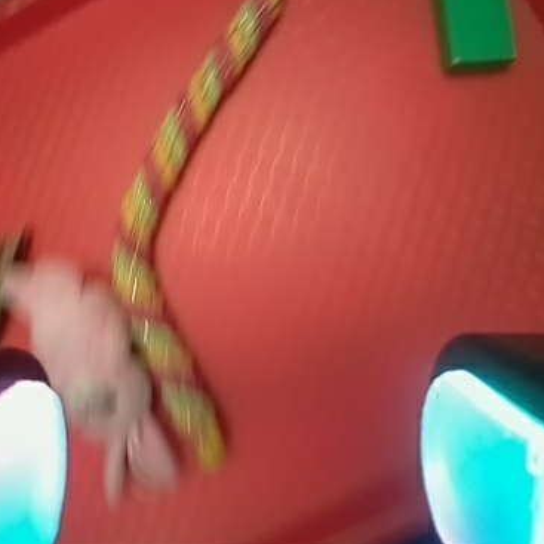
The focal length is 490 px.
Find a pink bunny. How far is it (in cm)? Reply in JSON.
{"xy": [77, 323], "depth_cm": 20.2}
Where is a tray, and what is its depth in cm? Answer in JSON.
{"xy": [374, 205], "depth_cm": 22.4}
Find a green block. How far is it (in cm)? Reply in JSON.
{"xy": [476, 27], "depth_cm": 21.6}
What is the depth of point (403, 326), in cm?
21.7
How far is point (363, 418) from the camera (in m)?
0.215
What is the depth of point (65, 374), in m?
0.201
